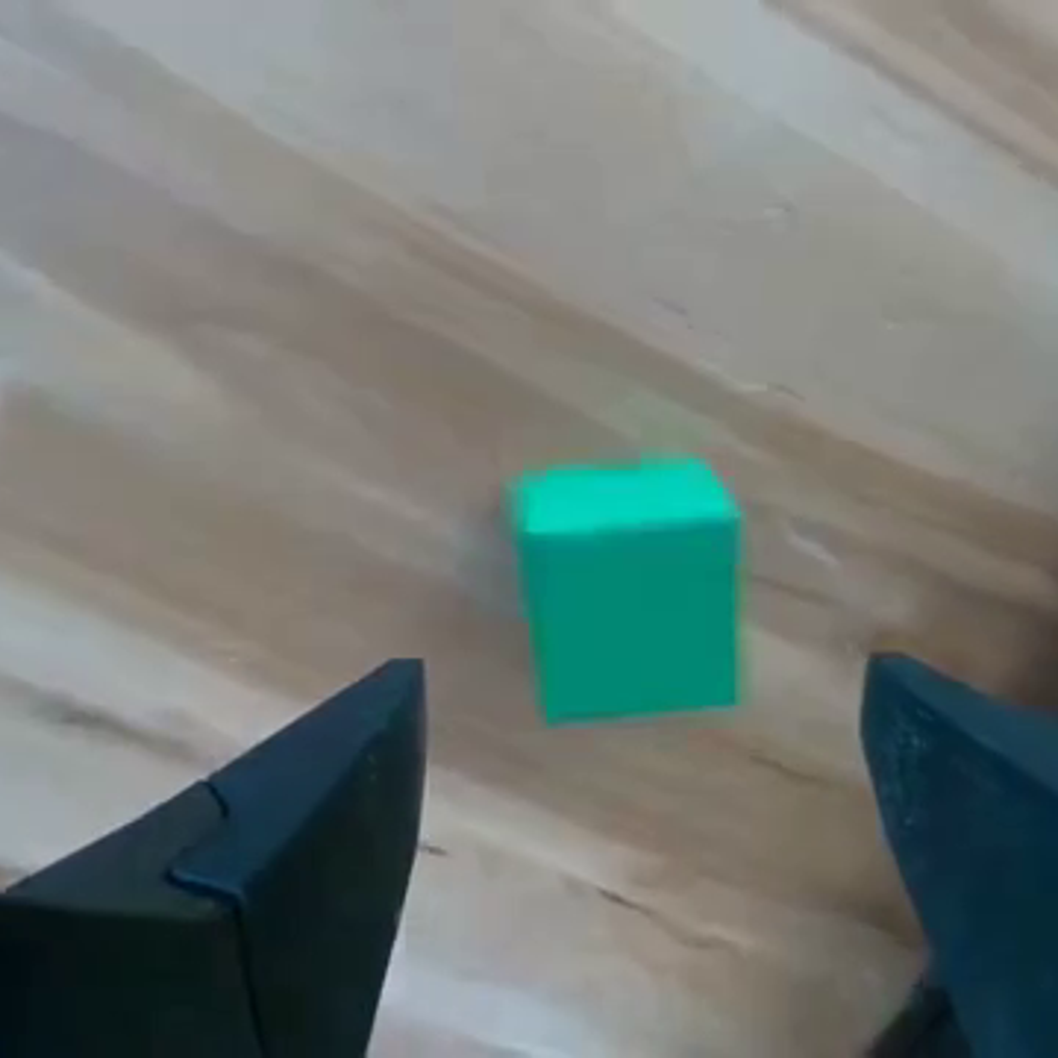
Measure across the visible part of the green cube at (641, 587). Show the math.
True span ≈ 3.0 cm
Edges: (526, 598), (736, 579)
Span in the image = √((736 − 526)² + (598 − 579)²) = 211 px
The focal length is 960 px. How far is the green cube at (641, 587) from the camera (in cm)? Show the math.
Distance from the camera = focal length × true span ÷ span in the image = 960 × 3.0 ÷ 211 = 13.6 cm
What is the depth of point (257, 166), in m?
0.142
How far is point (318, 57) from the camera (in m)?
0.138
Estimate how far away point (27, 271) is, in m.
0.145
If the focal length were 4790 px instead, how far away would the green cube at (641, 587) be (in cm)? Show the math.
Distance from the camera = focal length × true span ÷ span in the image = 4790 × 3.0 ÷ 211 = 68.1 cm
